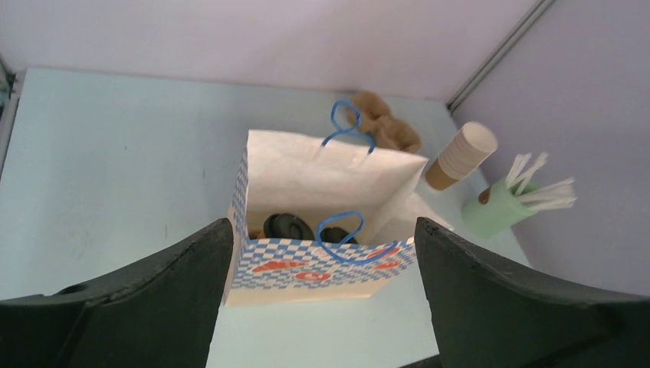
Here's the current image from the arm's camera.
**distance gripper fingertips→the checkered paper bag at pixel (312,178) (meters)? Round it. Format: JSON**
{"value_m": 0.39}

